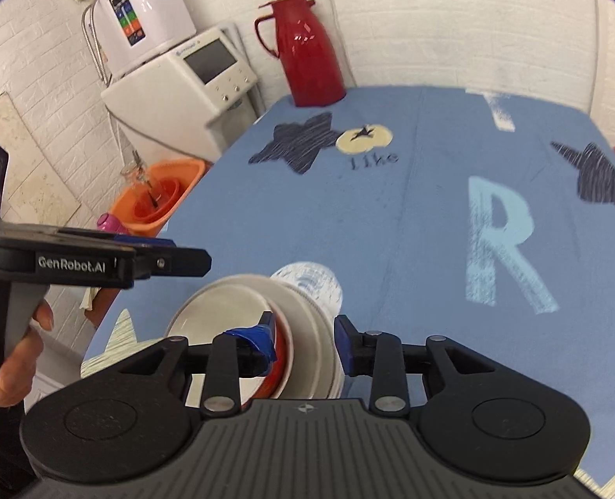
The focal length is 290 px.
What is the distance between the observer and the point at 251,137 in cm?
63.3

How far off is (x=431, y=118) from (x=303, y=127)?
0.273 metres

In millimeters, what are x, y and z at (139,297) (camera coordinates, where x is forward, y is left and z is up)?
(407, 268, -78)

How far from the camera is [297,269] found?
1.172 feet

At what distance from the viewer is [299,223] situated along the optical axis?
1.331 ft

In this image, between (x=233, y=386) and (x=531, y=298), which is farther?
(x=531, y=298)

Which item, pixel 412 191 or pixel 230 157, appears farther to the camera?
pixel 230 157

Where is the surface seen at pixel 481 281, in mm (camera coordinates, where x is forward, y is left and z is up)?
(275, -189, -35)

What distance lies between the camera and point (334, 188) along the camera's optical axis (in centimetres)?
43.4

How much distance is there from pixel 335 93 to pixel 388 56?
0.564ft

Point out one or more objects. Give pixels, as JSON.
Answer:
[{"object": "stacked dishes", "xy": [245, 319]}]

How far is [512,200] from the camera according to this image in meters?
0.324

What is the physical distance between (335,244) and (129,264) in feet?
0.890

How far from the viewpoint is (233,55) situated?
66.7cm

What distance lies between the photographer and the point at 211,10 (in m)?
0.589

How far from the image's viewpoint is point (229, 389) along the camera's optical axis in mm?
61

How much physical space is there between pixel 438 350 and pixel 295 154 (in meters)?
0.500

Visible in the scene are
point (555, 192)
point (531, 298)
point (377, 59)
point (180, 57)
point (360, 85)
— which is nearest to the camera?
point (531, 298)
